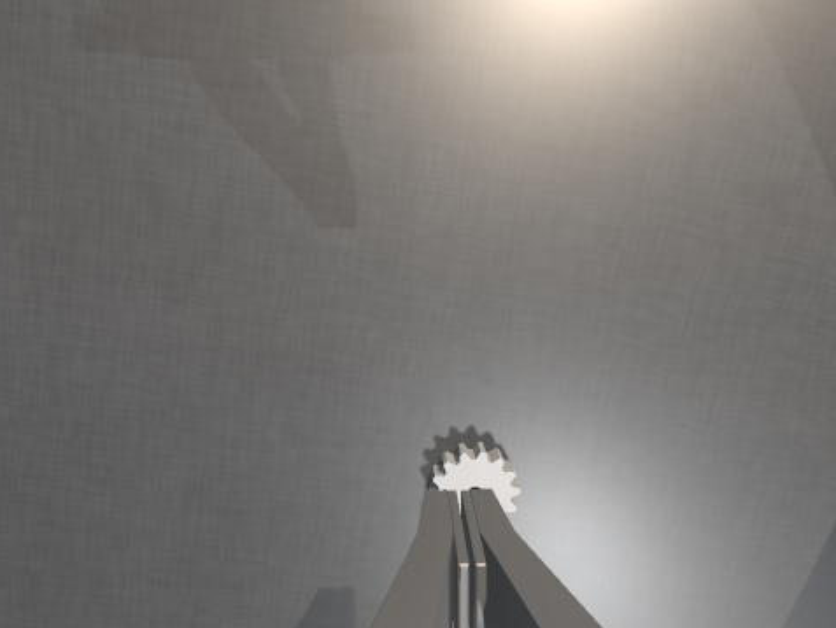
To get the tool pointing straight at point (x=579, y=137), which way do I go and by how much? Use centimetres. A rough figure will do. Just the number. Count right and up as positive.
[7, 12]
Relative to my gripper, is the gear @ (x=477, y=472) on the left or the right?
right
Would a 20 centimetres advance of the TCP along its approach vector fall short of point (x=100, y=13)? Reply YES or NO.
NO.
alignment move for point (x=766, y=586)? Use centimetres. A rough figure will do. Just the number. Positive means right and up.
[19, -11]
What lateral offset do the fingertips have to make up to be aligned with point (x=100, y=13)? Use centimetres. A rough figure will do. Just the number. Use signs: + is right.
-15
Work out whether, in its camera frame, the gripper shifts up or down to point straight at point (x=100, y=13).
up
